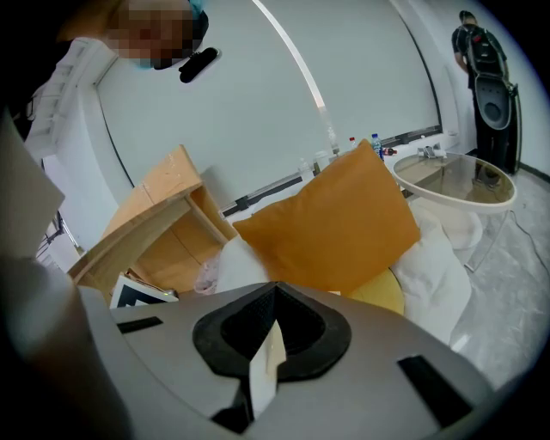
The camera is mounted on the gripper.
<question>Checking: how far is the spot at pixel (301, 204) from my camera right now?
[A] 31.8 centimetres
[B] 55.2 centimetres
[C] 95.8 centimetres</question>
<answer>[A]</answer>
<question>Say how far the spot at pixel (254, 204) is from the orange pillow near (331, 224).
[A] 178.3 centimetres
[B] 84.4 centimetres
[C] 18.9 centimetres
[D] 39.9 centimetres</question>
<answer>[B]</answer>
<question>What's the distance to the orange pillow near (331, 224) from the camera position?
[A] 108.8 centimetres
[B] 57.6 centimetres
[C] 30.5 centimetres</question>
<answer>[C]</answer>
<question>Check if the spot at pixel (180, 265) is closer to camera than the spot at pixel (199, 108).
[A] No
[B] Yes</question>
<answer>[A]</answer>
